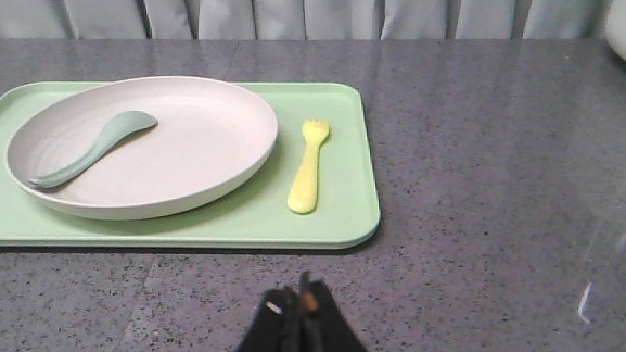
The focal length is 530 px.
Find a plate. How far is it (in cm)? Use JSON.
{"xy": [212, 139], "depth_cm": 50.6}
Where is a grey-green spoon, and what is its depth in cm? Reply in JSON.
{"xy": [125, 123], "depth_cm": 49.8}
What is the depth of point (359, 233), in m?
0.382
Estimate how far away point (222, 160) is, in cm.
47.4
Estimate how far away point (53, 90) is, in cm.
59.6
